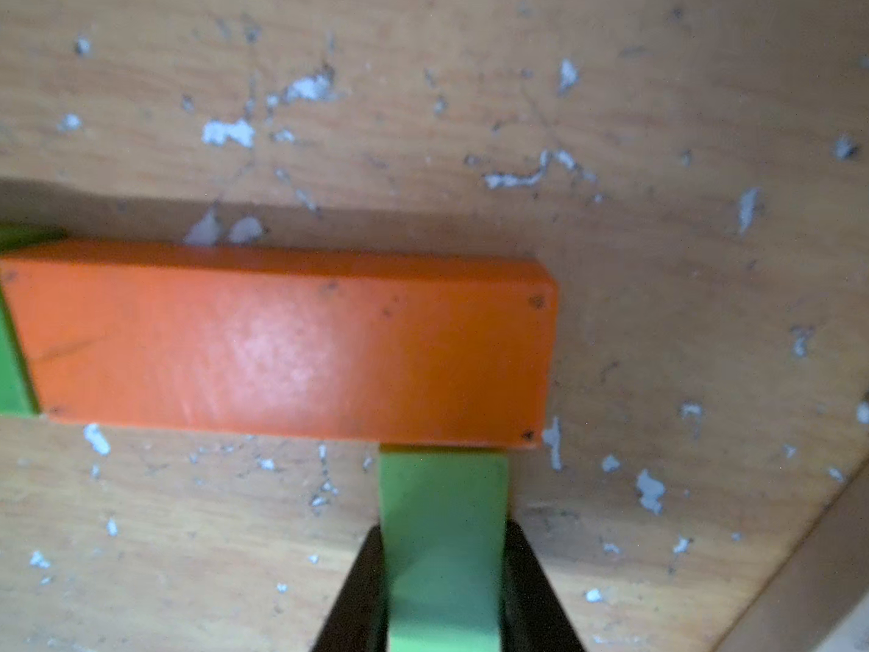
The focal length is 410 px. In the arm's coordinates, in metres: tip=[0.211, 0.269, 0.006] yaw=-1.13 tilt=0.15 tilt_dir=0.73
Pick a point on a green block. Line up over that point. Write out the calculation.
Green block: at (443, 494)
Where the gripper would land: (438, 546)
Gap right in the picture ≈ 0.002 m
Gap up in the picture ≈ 0.022 m
Picture right, in the arm's axes = (cos(yaw), sin(yaw)) = (cos(-1.13), sin(-1.13)) = (0.427, -0.904)
Picture up, in the arm's axes = (-sin(yaw), cos(yaw)) = (0.904, 0.427)
Move = gap right × picture right + gap up × picture up = 0.002 × (0.427, -0.904) + 0.022 × (0.904, 0.427) = (0.021, 0.008) m
Goal = tip + move = (0.211, 0.269) + (0.021, 0.008) = (0.232, 0.277) m
Length of the move = √(0.021² + 0.008²) = 0.022 m
Lined up before the move (within 0.02 m)? 0.022 ≥ 0.02, so no
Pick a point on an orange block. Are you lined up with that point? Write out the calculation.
Orange block: at (287, 343)
Where the gripper would land: (438, 546)
Gap right in the picture ≈ -0.025 m
Gap up in the picture ≈ 0.053 m
Picture right, in the arm's axes = (cos(yaw), sin(yaw)) = (cos(-1.13), sin(-1.13)) = (0.427, -0.904)
Picture up, in the arm's axes = (-sin(yaw), cos(yaw)) = (0.904, 0.427)
Move = gap right × picture right + gap up × picture up = -0.025 × (0.427, -0.904) + 0.053 × (0.904, 0.427) = (0.037, 0.045) m
Goal = tip + move = (0.211, 0.269) + (0.037, 0.045) = (0.248, 0.314) m
Length of the move = √(0.037² + 0.045²) = 0.058 m
Lined up (within 0.02 m)? 0.058 ≥ 0.02, so no
